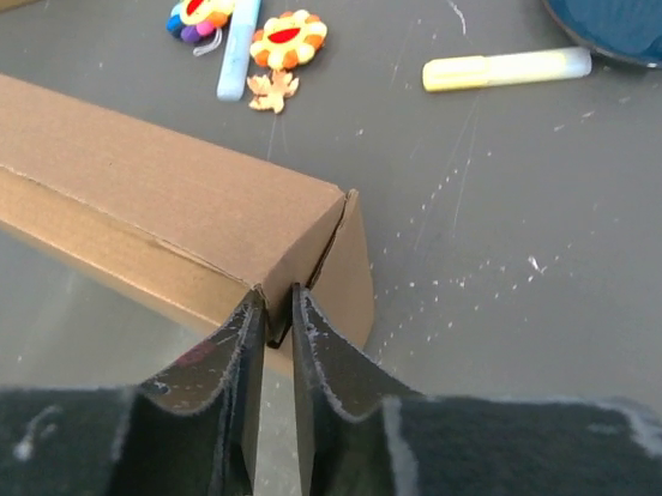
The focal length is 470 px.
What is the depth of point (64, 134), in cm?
20.1
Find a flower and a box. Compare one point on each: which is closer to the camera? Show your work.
Flower: at (288, 41), depth ≈ 39.6 cm
Box: at (185, 223), depth ≈ 16.3 cm
Comparison: 16.3 < 39.6
Closer: box
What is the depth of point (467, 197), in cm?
33.9
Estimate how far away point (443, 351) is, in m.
0.308
